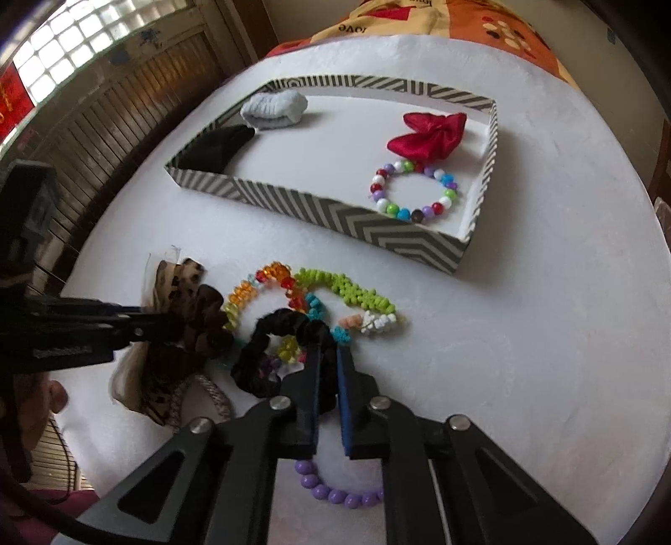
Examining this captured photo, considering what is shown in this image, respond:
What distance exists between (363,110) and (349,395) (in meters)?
0.31

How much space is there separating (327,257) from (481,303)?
0.347 ft

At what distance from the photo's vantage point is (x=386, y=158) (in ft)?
0.68

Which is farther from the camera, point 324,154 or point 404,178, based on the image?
point 324,154

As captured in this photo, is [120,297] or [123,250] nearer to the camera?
[120,297]

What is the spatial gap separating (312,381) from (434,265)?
104 mm

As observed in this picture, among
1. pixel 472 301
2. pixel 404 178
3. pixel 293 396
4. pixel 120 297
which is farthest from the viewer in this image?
pixel 120 297

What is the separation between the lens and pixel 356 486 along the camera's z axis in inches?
4.24

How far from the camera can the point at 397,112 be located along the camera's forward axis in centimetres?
24.3

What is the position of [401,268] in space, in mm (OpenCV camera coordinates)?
(49, -11, 159)

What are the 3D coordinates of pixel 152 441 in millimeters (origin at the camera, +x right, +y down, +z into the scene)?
(-134, 121, 140)

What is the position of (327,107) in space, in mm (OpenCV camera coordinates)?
(4, -235, 278)

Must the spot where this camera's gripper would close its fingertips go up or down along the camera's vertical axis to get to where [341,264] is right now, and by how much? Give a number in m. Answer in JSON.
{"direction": "up", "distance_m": 0.051}

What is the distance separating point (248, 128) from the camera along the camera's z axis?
26.8 centimetres

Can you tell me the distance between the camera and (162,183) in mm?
298

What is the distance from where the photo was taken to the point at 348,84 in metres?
0.26

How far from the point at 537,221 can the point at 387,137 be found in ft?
0.54

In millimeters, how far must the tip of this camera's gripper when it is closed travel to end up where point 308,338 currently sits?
14

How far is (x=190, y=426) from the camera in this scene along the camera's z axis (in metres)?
0.06

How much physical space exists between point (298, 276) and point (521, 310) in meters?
0.15

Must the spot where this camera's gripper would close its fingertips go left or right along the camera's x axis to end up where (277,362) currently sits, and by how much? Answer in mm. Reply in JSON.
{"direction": "left", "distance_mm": 29}

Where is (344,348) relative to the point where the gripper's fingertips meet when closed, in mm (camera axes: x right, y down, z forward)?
(9, -7, -10)

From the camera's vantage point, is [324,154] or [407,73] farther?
[407,73]

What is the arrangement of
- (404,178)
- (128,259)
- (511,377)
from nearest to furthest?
(511,377) → (404,178) → (128,259)

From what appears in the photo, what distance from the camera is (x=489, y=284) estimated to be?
0.14 metres

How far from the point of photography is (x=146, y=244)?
241mm

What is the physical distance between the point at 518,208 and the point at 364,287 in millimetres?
146
